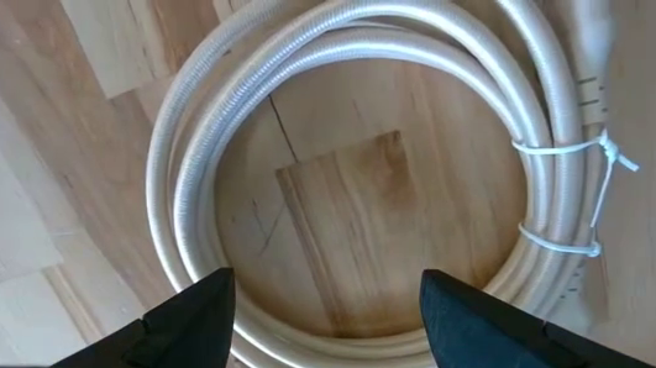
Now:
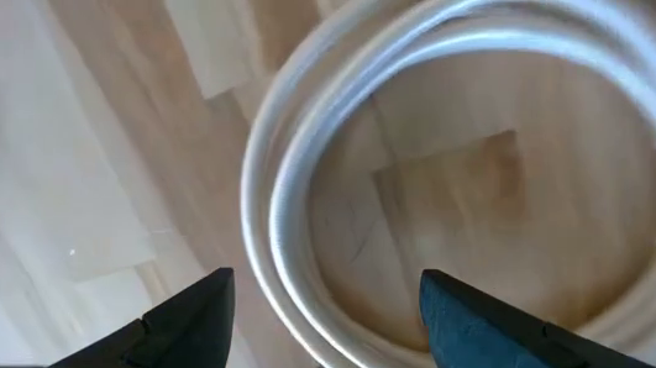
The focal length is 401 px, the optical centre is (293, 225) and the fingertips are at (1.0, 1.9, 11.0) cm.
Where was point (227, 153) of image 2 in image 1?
[133, 152]
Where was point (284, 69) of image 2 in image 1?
[183, 71]
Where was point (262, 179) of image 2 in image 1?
[167, 178]
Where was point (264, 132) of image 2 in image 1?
[166, 132]
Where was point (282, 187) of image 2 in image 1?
[185, 186]
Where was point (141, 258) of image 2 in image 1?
[48, 261]
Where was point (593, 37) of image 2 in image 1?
[453, 49]
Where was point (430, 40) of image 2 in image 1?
[318, 47]
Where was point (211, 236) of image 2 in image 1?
[120, 235]
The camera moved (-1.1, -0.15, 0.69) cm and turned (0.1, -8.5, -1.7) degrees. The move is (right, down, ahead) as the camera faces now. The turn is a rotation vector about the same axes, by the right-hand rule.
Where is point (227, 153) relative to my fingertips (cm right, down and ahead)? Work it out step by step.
Same point in image 1: (133, 152)
Lens distortion: small
Corrected for the turn = (133, 152) rotated by (-0.1, 8.5, 1.7) degrees = (201, 152)
Shift in x = 201 - 227 = -26 px
Pixels from centre = 201 - 293 = -92 px
Depth = (focal length * move right - pixels from centre * move ahead) / shift = (401 * (-1.1) - (-92) * 0.69) / (-26) = (-441.1 - (-63.48)) / (-26) = -377.62 / (-26) = 14.5 cm
Right of the camera = (x - centre x) * depth / focal length = (227 - 293) * 14.5 / 401 = -2.4 cm
Down from the camera = (y - centre y) * depth / focal length = (153 - 225) * 14.5 / 401 = -2.6 cm
Offset = (right, down, depth) - fingertips = (-2.4, -2.6, 14.5) - (1.0, 1.9, 11.0) = (-3.4, -4.5, 3.5) cm
Would closing now pinch that exact spot? no
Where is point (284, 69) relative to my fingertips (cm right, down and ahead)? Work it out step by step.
Same point in image 1: (183, 71)
Lens distortion: small
Corrected for the turn = (183, 71) rotated by (-0.1, 8.5, 1.7) degrees = (249, 74)
Shift in x = 249 - 284 = -35 px
Pixels from centre = 249 - 293 = -44 px
Depth = (focal length * move right - pixels from centre * move ahead) / shift = (401 * (-1.1) - (-44) * 0.69) / (-35) = (-441.1 - (-30.36)) / (-35) = -410.74 / (-35) = 11.7 cm
Right of the camera = (x - centre x) * depth / focal length = (284 - 293) * 11.7 / 401 = -0.3 cm
Down from the camera = (y - centre y) * depth / focal length = (69 - 225) * 11.7 / 401 = -4.6 cm
Offset = (right, down, depth) - fingertips = (-0.3, -4.6, 11.7) - (1.0, 1.9, 11.0) = (-1.3, -6.5, 0.7) cm
Would closing now pinch that exact spot? no
